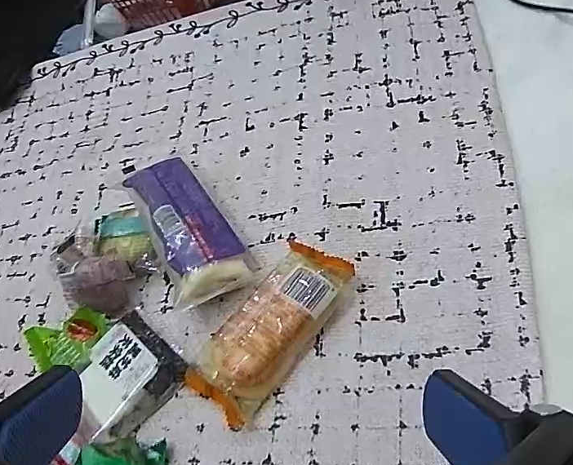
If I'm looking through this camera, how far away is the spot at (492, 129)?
The camera is 14.8 in from the spot at (492, 129).
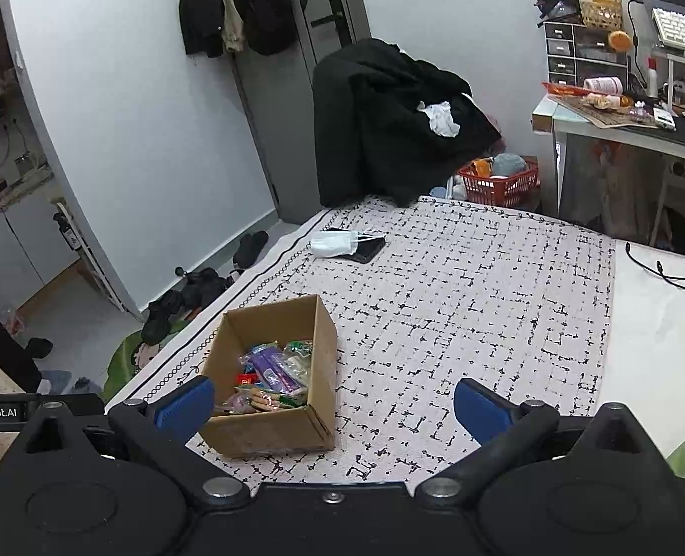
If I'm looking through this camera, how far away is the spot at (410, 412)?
The camera is 17.2 in from the spot at (410, 412).
